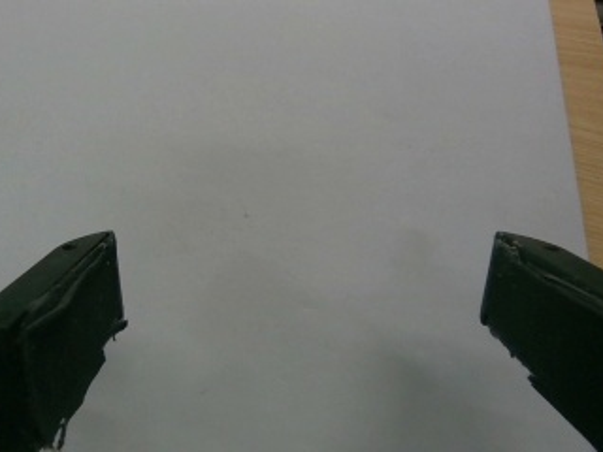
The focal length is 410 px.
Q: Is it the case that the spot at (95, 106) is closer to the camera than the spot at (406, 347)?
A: no
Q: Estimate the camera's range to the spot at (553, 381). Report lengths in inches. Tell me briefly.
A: In this image, the depth of the spot at (553, 381) is roughly 3.1 inches.
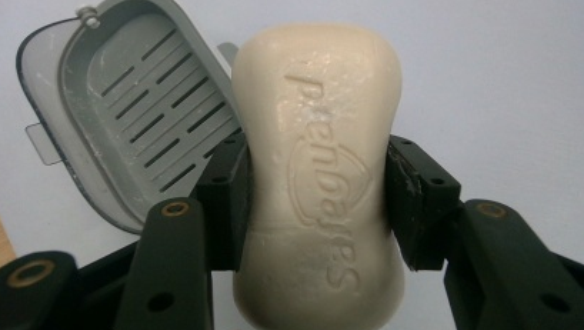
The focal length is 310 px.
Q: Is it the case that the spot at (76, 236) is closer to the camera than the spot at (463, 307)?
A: no
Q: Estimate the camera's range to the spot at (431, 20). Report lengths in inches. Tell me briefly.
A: In this image, the depth of the spot at (431, 20) is roughly 8.3 inches.
